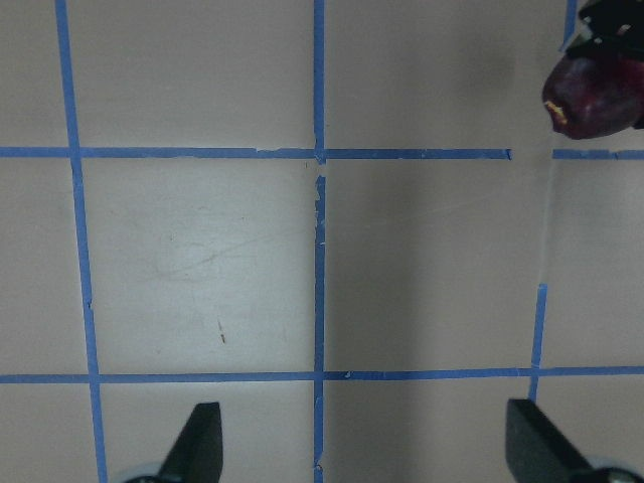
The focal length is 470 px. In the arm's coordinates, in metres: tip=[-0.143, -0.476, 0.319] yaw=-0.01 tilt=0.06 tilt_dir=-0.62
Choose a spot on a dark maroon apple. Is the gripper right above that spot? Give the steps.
Dark maroon apple: pixel (594, 93)
Going straight down, the gripper lands at: (323, 253)
Offset right in the image ~ 0.211 m
Offset up in the image ~ 0.138 m
Image right, in the arm's axes = (cos(yaw), sin(yaw)) = (cos(-0.01), sin(-0.01)) = (1.000, -0.010)
Image up, in the arm's axes = (-sin(yaw), cos(yaw)) = (0.010, 1.000)
Move = offset right * image right + offset up * image up = 0.211 * (1.000, -0.010) + 0.138 * (0.010, 1.000) = (0.212, 0.136) m
Target = tip + move = (-0.143, -0.476) + (0.212, 0.136) = (0.069, -0.340) m
Length of the move = sqrt(0.212**2 + 0.136**2) = 0.252 m
Lined up (within 0.02 m)? 0.252 >= 0.02, so no
